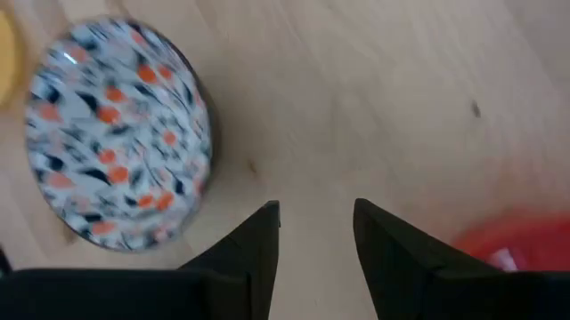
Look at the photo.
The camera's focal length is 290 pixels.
If I'm looking through this camera, how far away is point (233, 244)? -> 6.9 cm
Point (313, 190) and point (51, 27): which of them is farther from the lens? -> Point (51, 27)
i need the depth for point (320, 87) -> 17.2 cm
How long would a straight line from point (40, 163) to point (51, 27) be? -> 13.2 cm
Depth-wise, how much farther is point (56, 28) than point (40, 163)? -> 6.1 cm
